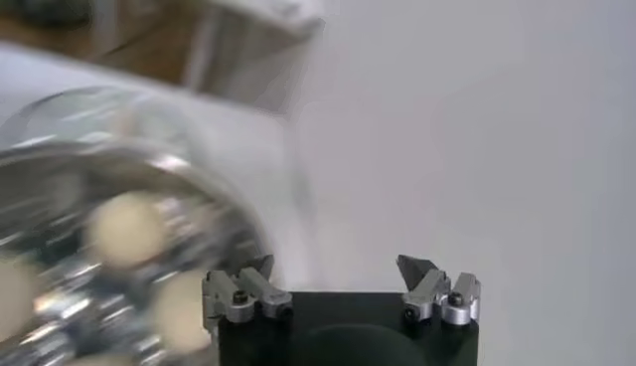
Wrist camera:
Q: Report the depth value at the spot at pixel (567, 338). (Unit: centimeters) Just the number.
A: 26.9
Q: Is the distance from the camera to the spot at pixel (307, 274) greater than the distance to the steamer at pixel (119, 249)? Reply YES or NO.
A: YES
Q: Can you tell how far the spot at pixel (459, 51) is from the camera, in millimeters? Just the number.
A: 409
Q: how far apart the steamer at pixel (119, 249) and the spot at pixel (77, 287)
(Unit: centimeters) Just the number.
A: 5.1
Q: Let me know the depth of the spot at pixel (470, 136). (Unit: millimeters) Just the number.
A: 377
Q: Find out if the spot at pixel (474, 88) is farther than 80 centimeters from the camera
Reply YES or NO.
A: NO
